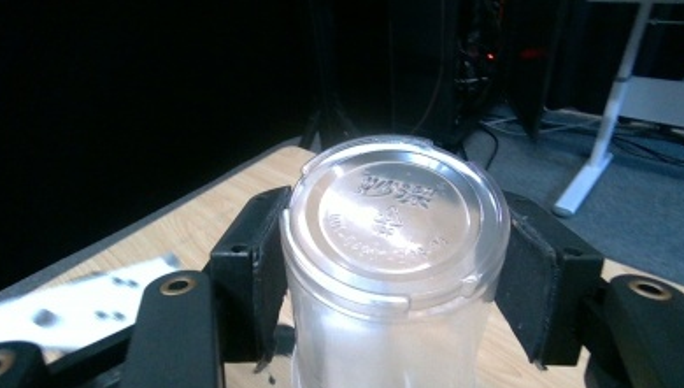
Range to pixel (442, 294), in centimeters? 7.2
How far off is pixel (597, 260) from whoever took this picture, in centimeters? 6.8
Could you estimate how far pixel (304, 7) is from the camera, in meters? 1.345
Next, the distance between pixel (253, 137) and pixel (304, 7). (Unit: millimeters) 489
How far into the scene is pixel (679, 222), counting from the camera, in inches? 50.3
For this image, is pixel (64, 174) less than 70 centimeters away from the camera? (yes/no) No.
